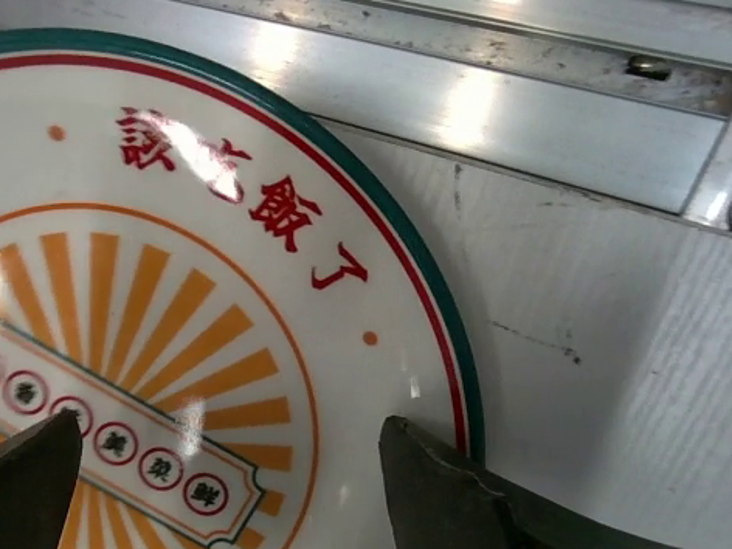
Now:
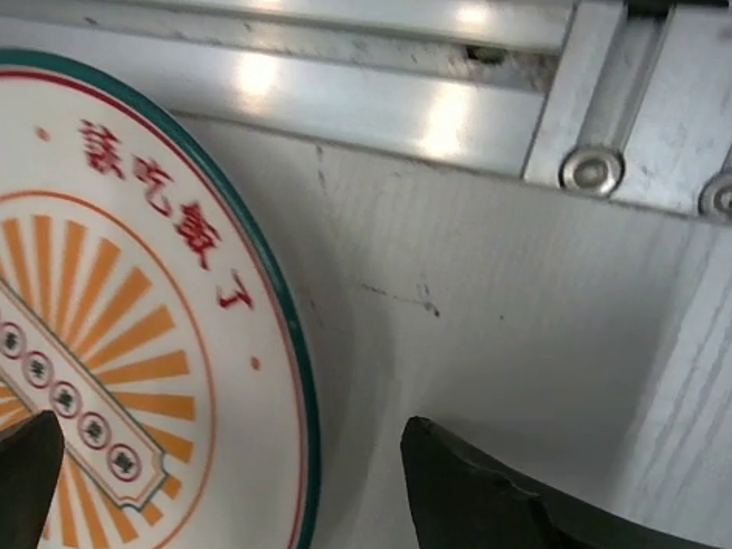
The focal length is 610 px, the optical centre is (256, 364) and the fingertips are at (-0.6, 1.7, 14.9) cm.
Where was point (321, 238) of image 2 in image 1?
[448, 263]
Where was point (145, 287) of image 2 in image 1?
[207, 290]
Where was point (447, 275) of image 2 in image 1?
[592, 318]
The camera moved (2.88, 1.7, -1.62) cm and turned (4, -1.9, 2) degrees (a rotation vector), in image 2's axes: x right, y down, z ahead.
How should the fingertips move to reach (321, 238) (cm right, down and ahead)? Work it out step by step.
Same point in image 1: (448, 263)
Lens distortion: small
Corrected for the turn = (448, 263) rotated by (-4, 1.9, -2) degrees = (466, 298)
Shift in x = 466 - 321 = 145 px
Pixels from centre = 466 - 256 = 210 px
Depth = (focal length * move right - pixels from centre * move ahead) / shift = (610 * 2.88 - 210 * (-1.62)) / 145 = (1756.8 - (-340.2)) / 145 = 2097 / 145 = 14.5 cm
Right of the camera = (x - centre x) * depth / focal length = (321 - 256) * 14.5 / 610 = 1.5 cm
Down from the camera = (y - centre y) * depth / focal length = (238 - 364) * 14.5 / 610 = -3.0 cm
From the fingertips = (right, down, depth) - fingertips = (1.5, -3.0, 14.5) - (-0.6, 1.7, 14.9) = (2.1, -4.7, -0.4) cm
Would closing now pinch that exact spot? no
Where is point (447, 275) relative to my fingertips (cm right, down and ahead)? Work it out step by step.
Same point in image 1: (592, 318)
Lens distortion: small
Corrected for the turn = (592, 318) rotated by (-4, 1.9, -2) degrees = (617, 348)
Shift in x = 617 - 447 = 170 px
Pixels from centre = 617 - 256 = 361 px
Depth = (focal length * move right - pixels from centre * move ahead) / shift = (610 * 2.88 - 361 * (-1.62)) / 170 = (1756.8 - (-584.82)) / 170 = 2341.62 / 170 = 13.8 cm
Right of the camera = (x - centre x) * depth / focal length = (447 - 256) * 13.8 / 610 = 4.3 cm
Down from the camera = (y - centre y) * depth / focal length = (275 - 364) * 13.8 / 610 = -2.0 cm
From the fingertips = (right, down, depth) - fingertips = (4.3, -2.0, 13.8) - (-0.6, 1.7, 14.9) = (4.9, -3.7, -1.1) cm
Would closing now pinch that exact spot? no
